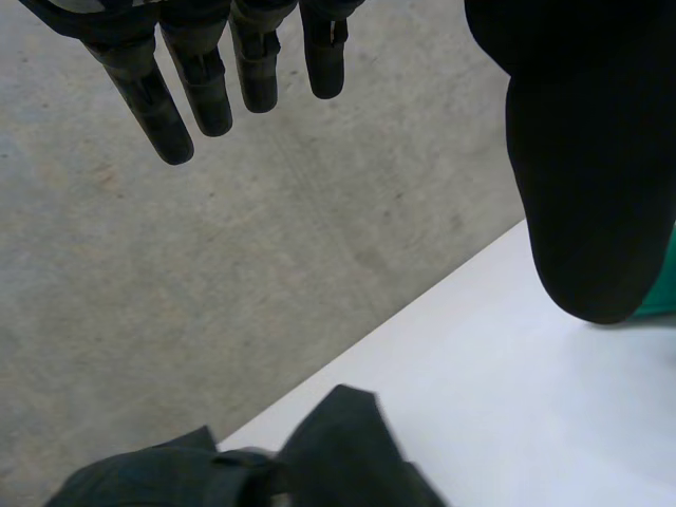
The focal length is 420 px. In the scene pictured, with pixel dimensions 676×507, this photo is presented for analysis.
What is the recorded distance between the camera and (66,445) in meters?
0.54

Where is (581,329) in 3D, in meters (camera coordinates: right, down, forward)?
(0.227, 0.067, 0.385)

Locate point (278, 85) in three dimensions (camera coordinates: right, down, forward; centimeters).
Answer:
(-9.6, -27.2, 65.3)

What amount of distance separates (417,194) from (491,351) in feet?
1.19

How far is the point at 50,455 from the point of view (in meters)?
0.54

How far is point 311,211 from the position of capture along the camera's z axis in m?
0.67

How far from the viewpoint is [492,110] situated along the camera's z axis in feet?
2.59

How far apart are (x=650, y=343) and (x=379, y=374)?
292 millimetres

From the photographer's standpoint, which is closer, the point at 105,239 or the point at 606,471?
the point at 606,471

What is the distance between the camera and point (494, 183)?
78.6 cm

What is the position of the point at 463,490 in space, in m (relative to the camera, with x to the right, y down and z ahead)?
(0.088, 0.166, 0.292)

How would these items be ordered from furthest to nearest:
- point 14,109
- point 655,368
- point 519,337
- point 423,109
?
point 423,109, point 14,109, point 519,337, point 655,368

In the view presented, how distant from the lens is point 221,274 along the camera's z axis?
616 mm

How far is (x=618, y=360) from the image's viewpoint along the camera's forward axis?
0.33m

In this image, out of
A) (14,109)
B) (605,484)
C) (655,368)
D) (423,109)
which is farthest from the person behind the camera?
(423,109)

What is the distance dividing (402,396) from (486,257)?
0.36 metres

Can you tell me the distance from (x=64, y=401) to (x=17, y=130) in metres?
0.36

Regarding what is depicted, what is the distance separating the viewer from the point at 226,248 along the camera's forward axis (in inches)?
24.37

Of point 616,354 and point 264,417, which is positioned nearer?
point 616,354

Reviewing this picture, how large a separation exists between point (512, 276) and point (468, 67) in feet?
1.41

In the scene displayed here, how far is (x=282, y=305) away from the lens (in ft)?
2.12

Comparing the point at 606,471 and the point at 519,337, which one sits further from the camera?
the point at 519,337

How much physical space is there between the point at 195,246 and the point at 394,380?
338 millimetres
